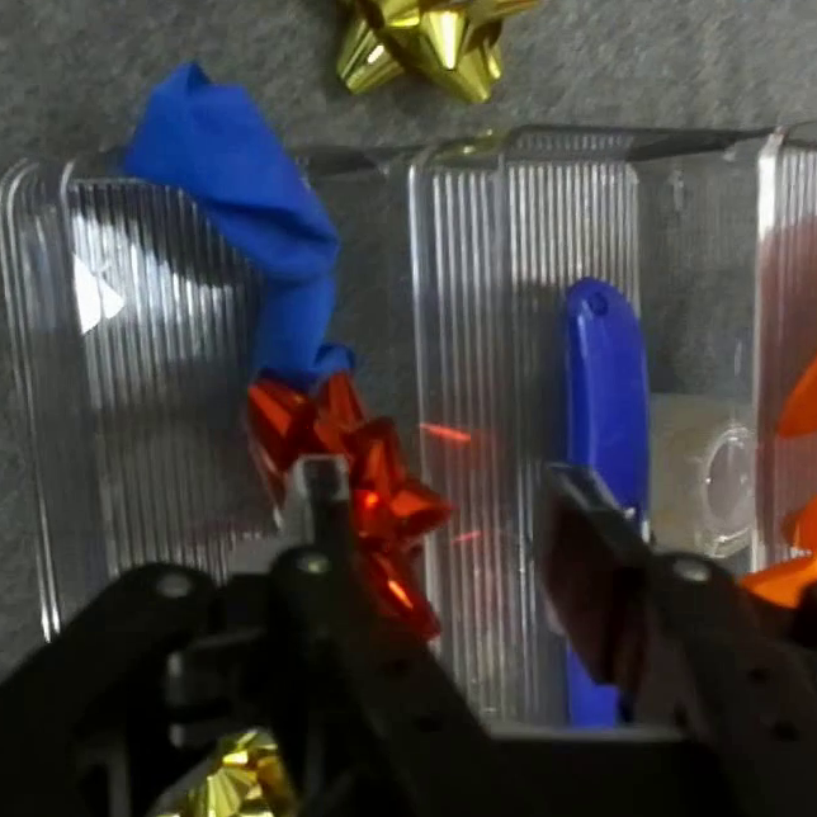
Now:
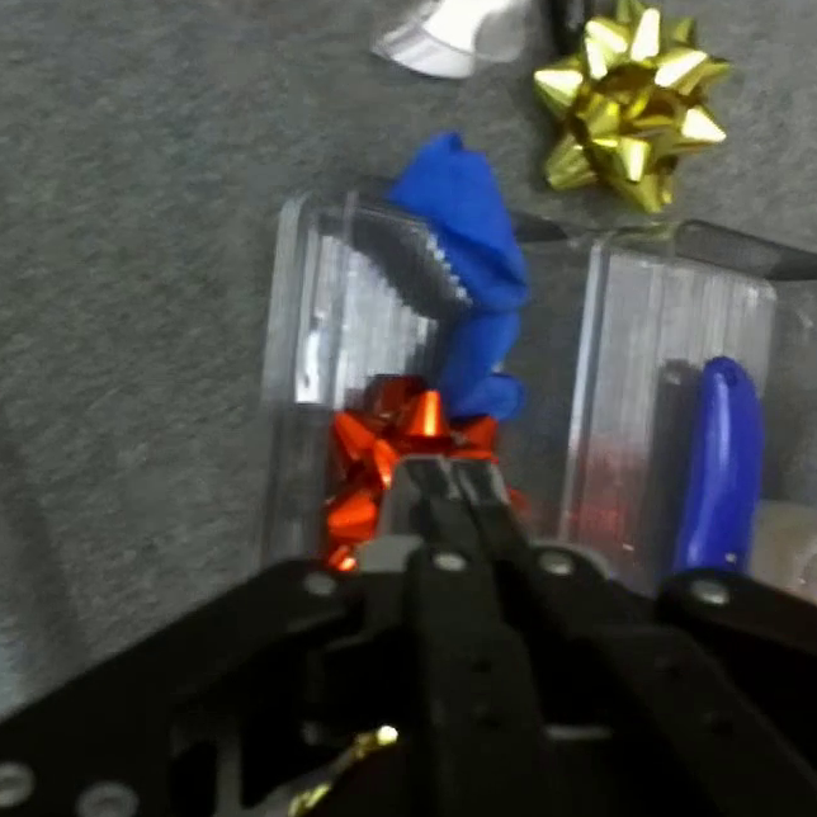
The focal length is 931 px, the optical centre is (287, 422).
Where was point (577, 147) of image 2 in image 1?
[373, 35]
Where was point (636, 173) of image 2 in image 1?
[450, 56]
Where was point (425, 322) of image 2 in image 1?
[216, 294]
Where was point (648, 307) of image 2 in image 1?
[487, 227]
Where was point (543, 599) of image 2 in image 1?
on the gripper
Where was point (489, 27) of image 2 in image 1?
out of view
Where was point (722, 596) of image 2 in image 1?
on the gripper
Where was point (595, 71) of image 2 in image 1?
out of view
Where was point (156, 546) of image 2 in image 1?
out of view
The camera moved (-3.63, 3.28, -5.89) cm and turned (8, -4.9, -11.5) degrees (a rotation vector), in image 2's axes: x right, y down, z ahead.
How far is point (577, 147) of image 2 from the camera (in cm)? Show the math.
Match in image 1: (373, 35)
Lens distortion: small
With the camera's turn undone = (373, 35) rotated by (-8, 4.9, 11.5) degrees = (509, 206)
Parallax in x = 509 - 577 = -68 px
Pixels from centre = 509 - 287 = 222 px
Depth = (focal length × move right - pixels from centre × move ahead) / parallax = (931 × (-3.63) - 222 × (-5.89)) / (-68) = (-3379.53 - (-1307.58)) / (-68) = -2071.95 / (-68) = 30.5 cm
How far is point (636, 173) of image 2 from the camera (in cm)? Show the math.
Match in image 1: (450, 56)
Lens distortion: small
With the camera's turn undone = (450, 56) rotated by (-8, 4.9, 11.5) degrees = (581, 238)
Parallax in y = 238 - 173 = 65 px
Pixels from centre = 238 - 422 = -184 px
Depth = (focal length × move down - pixels from centre × move ahead) / parallax = (931 × 3.28 - (-184) × (-5.89)) / 65 = (3053.68 - 1083.76) / 65 = 1969.92 / 65 = 30.3 cm
